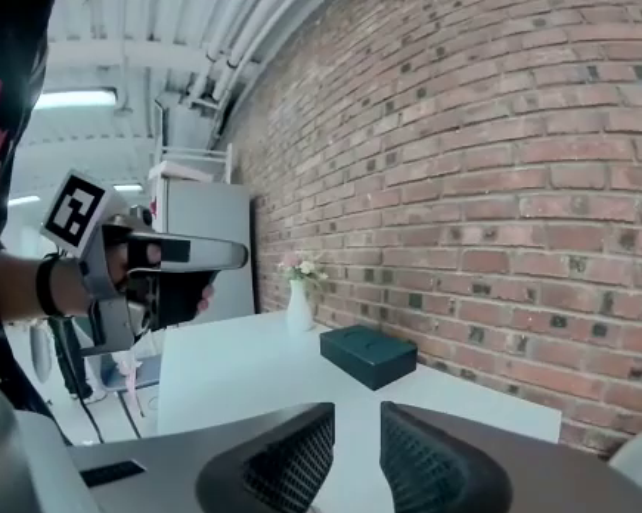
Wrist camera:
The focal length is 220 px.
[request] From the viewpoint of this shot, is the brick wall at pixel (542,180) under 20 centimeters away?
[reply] No
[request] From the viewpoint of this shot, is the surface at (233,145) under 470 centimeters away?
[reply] Yes
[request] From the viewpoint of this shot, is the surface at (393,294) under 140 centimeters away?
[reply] Yes
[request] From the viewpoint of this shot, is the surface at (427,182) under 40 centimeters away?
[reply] No
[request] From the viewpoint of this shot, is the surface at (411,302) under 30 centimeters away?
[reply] No
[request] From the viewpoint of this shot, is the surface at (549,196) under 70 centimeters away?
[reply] Yes
